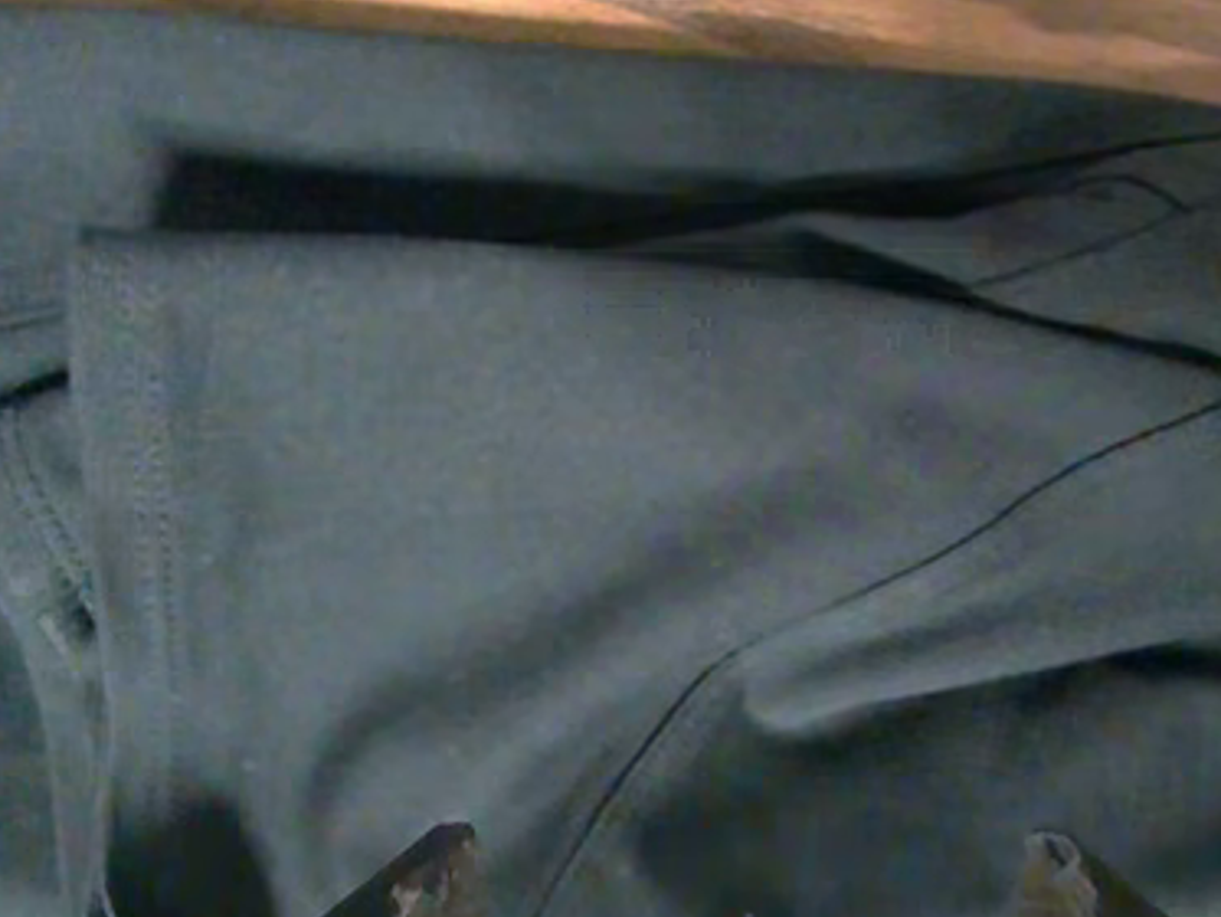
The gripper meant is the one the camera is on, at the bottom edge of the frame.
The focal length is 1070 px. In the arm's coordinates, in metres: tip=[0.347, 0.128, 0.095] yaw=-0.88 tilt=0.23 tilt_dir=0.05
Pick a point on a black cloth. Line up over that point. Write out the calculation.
Black cloth: pixel (685, 466)
Where the gripper would land: (685, 613)
Gap right in the image ≈ 0.001 m
Gap up in the image ≈ 0.024 m
Image right, in the arm's axes = (cos(yaw), sin(yaw)) = (cos(-0.88), sin(-0.88)) = (0.637, -0.771)
Image up, in the arm's axes = (-sin(yaw), cos(yaw)) = (0.771, 0.637)
Move = gap right * image right + gap up * image up = 0.001 * (0.637, -0.771) + 0.024 * (0.771, 0.637) = (0.019, 0.015) m
Target = tip + move = (0.347, 0.128) + (0.019, 0.015) = (0.366, 0.143) m
Distance to move = sqrt(0.019^2 + 0.015^2) = 0.024 m
Lined up already (within 0.02 m)? 0.024 >= 0.02, so no
